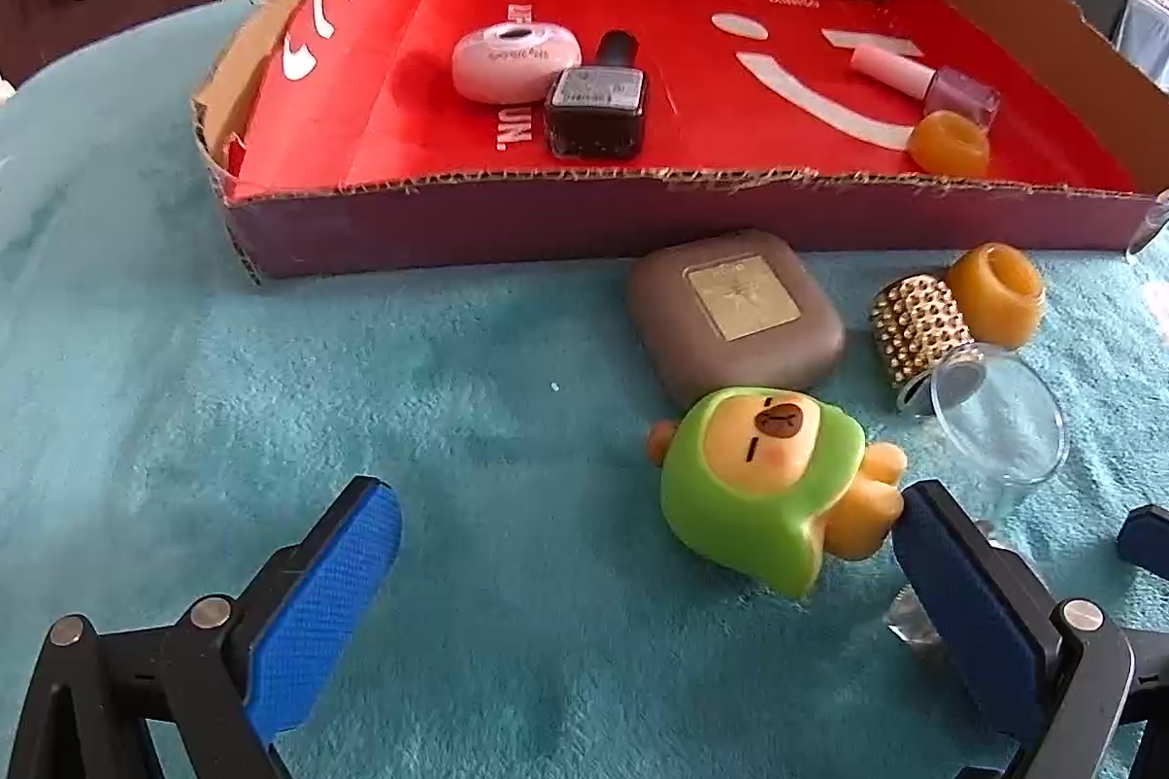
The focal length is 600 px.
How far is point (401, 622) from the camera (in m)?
0.10
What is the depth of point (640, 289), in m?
0.15
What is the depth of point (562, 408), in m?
0.14
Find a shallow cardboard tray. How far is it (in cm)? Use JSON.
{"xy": [649, 229], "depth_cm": 16.1}
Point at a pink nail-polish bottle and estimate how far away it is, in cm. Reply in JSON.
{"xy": [930, 84], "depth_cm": 25.2}
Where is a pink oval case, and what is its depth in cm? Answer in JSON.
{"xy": [513, 59], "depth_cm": 20.6}
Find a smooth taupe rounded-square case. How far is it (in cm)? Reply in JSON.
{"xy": [736, 317], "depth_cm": 14.5}
